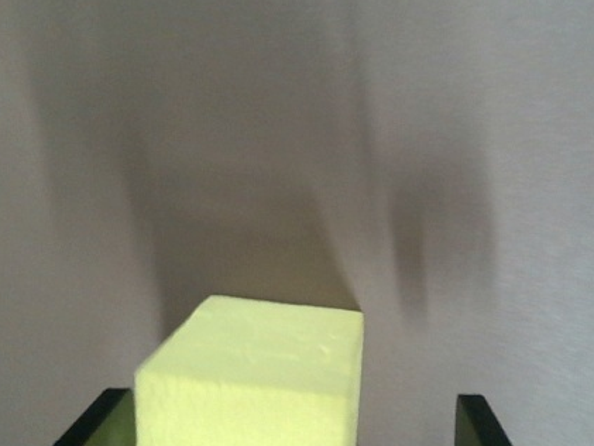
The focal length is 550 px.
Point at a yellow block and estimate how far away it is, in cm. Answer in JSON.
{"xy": [246, 400], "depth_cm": 14.2}
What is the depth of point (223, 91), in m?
0.191
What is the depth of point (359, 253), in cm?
19.2
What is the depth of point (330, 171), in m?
0.189
